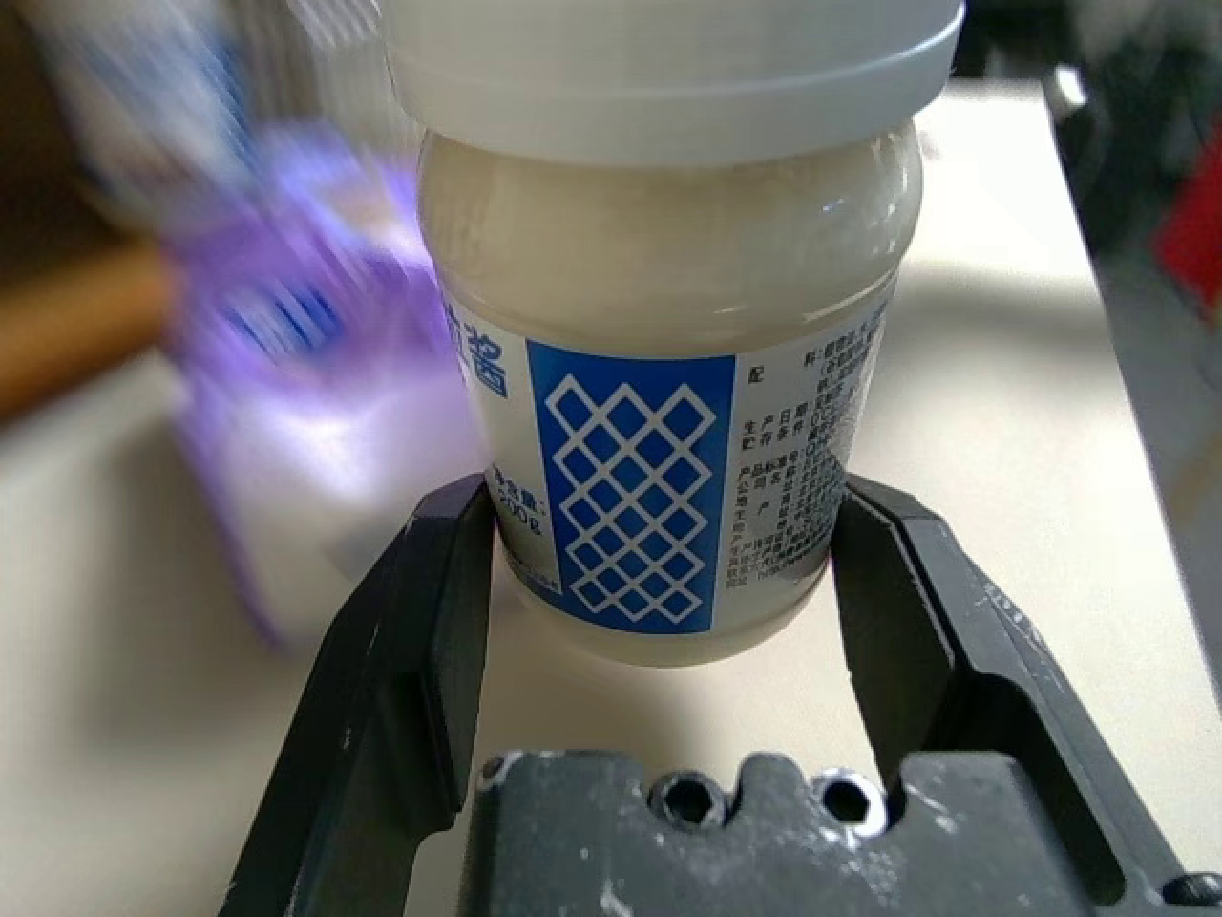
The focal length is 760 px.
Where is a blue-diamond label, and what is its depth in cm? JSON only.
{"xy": [669, 488], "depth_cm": 8.3}
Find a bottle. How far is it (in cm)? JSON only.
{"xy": [673, 190], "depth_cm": 6.4}
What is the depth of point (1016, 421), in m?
0.217
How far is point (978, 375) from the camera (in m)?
0.234
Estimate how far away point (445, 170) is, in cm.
7.3
